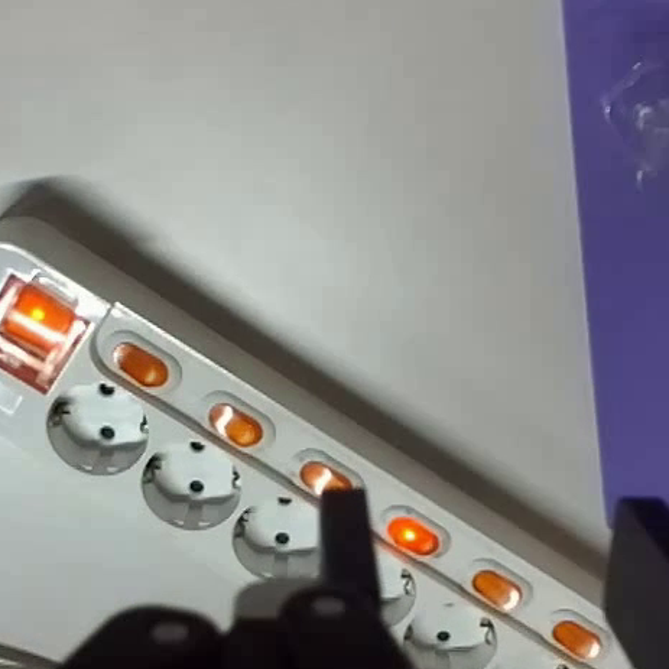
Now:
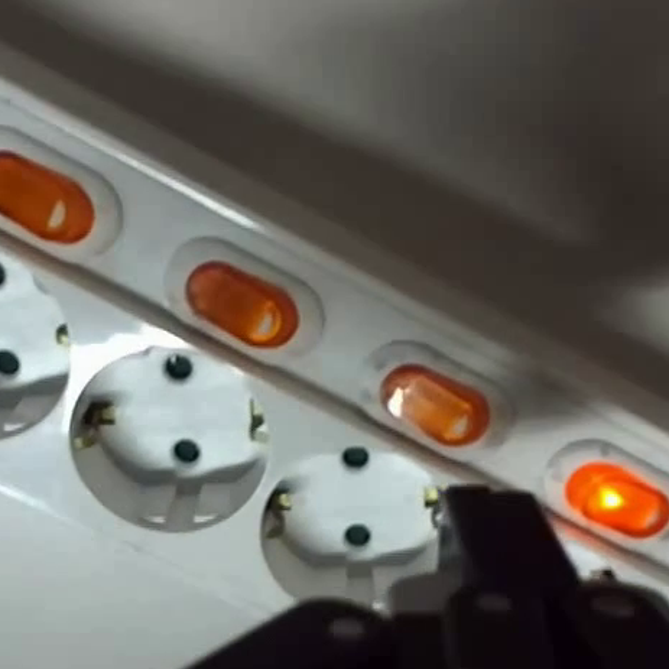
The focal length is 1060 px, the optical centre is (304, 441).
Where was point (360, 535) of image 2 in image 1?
[283, 538]
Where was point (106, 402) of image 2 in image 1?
[157, 457]
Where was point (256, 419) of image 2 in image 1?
[235, 475]
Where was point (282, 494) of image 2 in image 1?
[245, 514]
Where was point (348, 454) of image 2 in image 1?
[281, 499]
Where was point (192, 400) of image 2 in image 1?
[202, 461]
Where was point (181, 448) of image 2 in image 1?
[194, 485]
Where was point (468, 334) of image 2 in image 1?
[345, 449]
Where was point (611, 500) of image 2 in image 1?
[410, 536]
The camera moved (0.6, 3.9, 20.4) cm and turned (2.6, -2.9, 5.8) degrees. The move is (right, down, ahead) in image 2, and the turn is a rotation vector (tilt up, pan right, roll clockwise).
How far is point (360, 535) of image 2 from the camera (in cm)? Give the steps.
In image 1: (283, 538)
Lens distortion: small
With the camera's turn undone = (283, 538) rotated by (-2.6, 2.9, -5.8) degrees = (349, 586)
Shift in y = 586 - 535 = 51 px
Pixels from centre = 586 - 441 = 145 px
Depth = (focal length * move down - pixels from centre * move ahead) / shift = (1060 * 3.9 - 145 * 20.4) / 51 = (4134 - 2958) / 51 = 1176 / 51 = 23.1 cm
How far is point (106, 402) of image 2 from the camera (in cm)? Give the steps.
In image 1: (157, 457)
Lens distortion: small
With the camera's turn undone = (157, 457) rotated by (-2.6, 2.9, -5.8) degrees = (216, 517)
Shift in y = 517 - 402 = 115 px
Pixels from centre = 517 - 441 = 76 px
Depth = (focal length * move down - pixels from centre * move ahead) / shift = (1060 * 3.9 - 76 * 20.4) / 115 = (4134 - 1550.4) / 115 = 2583.6 / 115 = 22.5 cm
